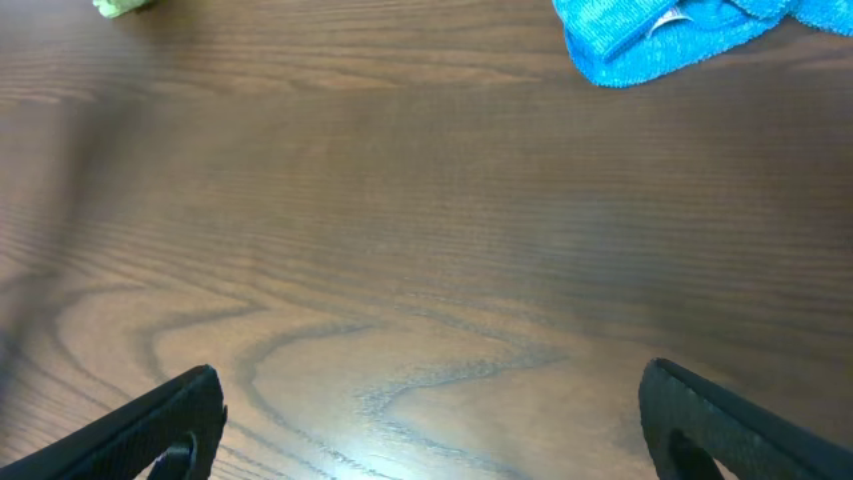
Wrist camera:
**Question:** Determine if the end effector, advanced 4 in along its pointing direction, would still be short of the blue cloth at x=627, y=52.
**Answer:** Yes.

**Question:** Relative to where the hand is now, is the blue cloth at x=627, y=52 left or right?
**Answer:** Right.

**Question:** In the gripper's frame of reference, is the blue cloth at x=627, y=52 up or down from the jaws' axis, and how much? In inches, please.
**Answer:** Up 2.6 in.

